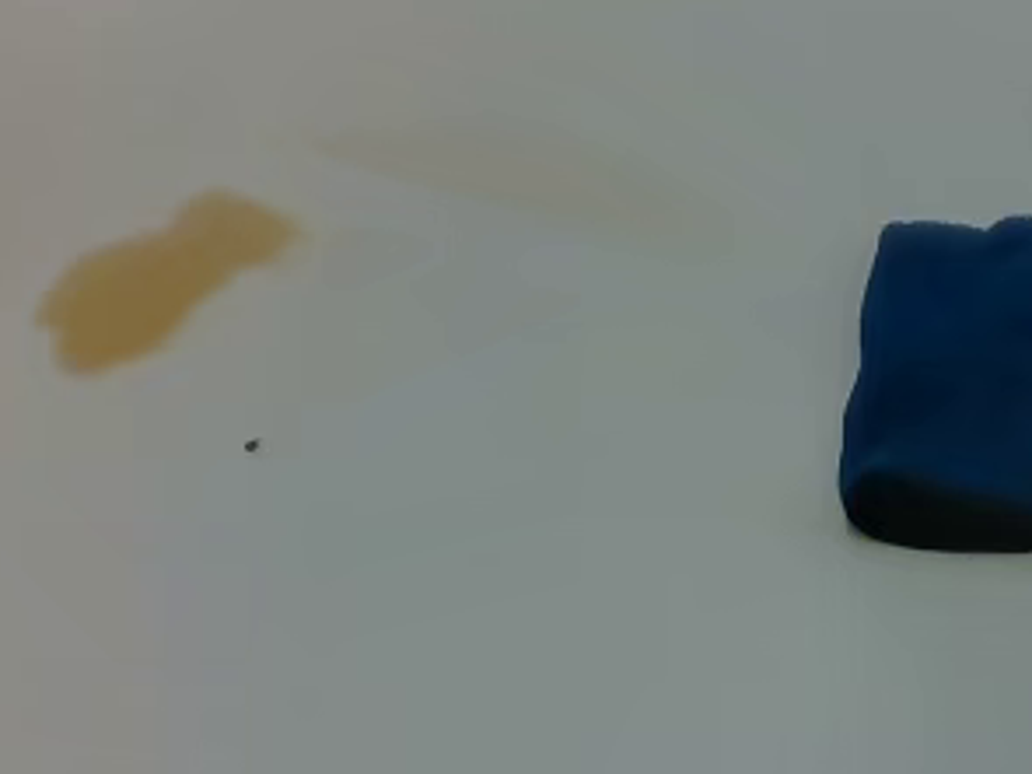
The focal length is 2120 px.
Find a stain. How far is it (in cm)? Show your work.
Location: (124, 295)
Opposite edges: (59, 336), (281, 218)
Size in the image = √((281 − 59)² + (336 − 218)²) = 251 px
True size ≈ 7.4 cm
Distance from the camera = focal length × true size ÷ size in the image = 2120 × 7.4 ÷ 251 = 62.5 cm
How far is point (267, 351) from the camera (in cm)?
61.4
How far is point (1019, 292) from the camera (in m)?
0.600
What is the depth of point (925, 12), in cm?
68.0
